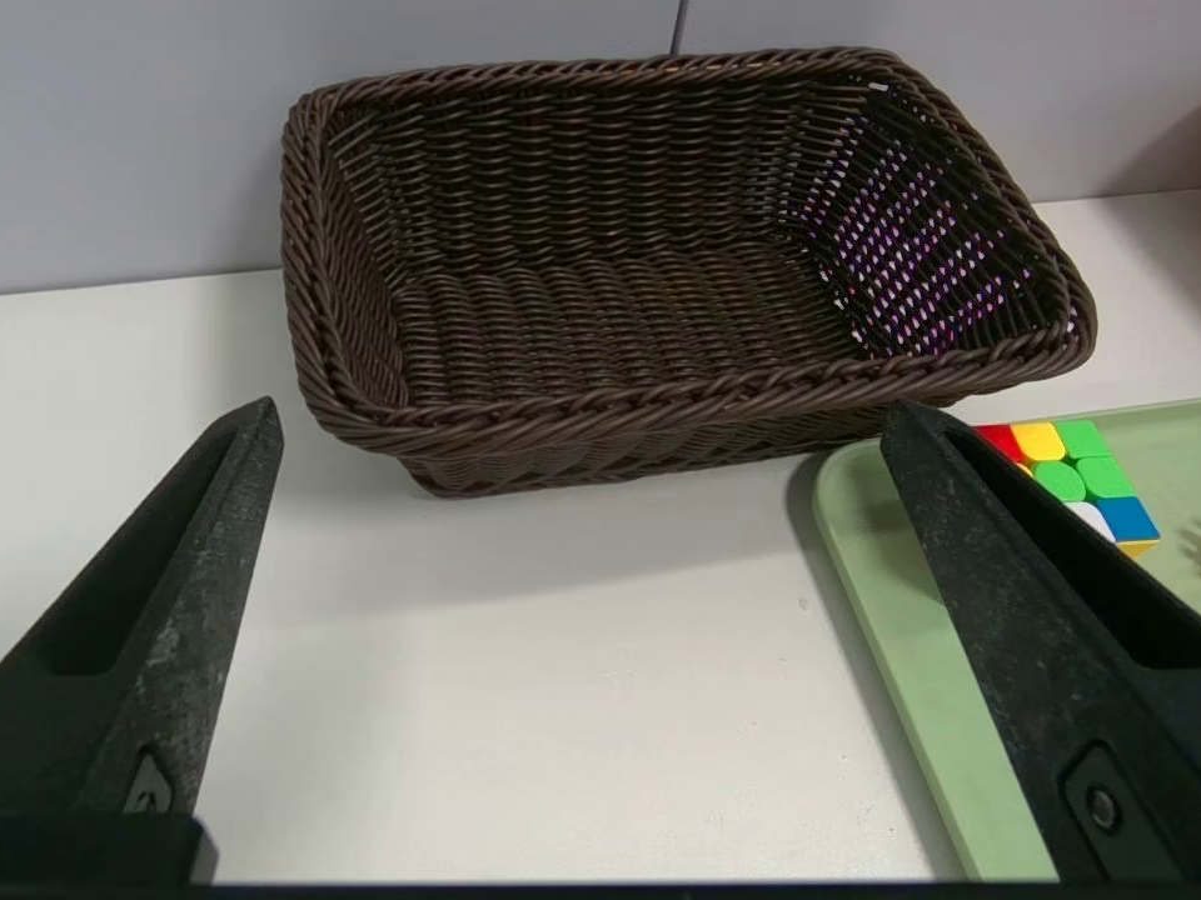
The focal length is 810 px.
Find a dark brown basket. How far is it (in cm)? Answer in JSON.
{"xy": [592, 288], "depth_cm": 42.3}
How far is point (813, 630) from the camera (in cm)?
33.0
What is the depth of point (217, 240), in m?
0.422
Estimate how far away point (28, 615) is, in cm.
32.7
